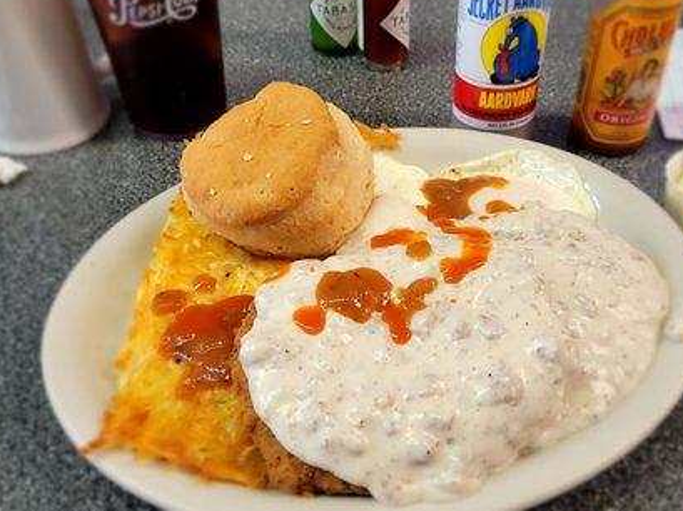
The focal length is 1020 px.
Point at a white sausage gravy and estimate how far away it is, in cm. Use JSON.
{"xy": [451, 338], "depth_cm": 43.3}
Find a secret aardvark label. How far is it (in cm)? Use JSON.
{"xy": [500, 49], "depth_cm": 56.1}
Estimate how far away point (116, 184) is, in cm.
61.3
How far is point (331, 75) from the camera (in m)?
0.708
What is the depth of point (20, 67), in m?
0.594
